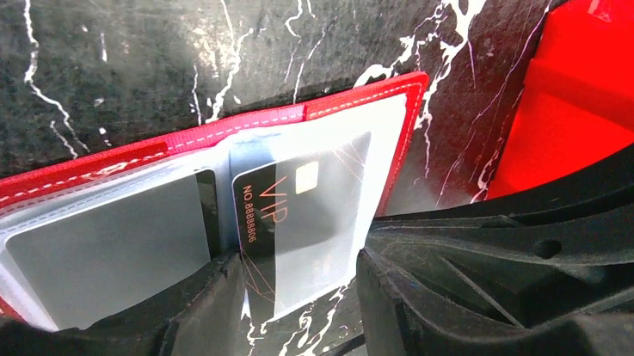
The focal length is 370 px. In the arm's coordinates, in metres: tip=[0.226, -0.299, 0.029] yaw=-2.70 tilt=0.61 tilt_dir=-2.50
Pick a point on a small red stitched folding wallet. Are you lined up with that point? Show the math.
Small red stitched folding wallet: at (80, 234)
Spot straight below the gripper: (294, 248)
Gap right in the image: about -0.065 m
Gap up in the image: about 0.043 m
Image right, in the arm's axes = (cos(yaw), sin(yaw)) = (cos(-2.70), sin(-2.70)) = (-0.904, -0.427)
Image up, in the arm's axes = (-sin(yaw), cos(yaw)) = (0.427, -0.904)
Move = gap right * image right + gap up * image up = -0.065 * (-0.904, -0.427) + 0.043 * (0.427, -0.904) = (0.077, -0.011) m
Goal = tip + move = (0.226, -0.299) + (0.077, -0.011) = (0.303, -0.310) m
Length of the move = sqrt(0.077^2 + (-0.011)^2) = 0.078 m
Lined up (within 0.02 m)? 0.078 >= 0.02, so no
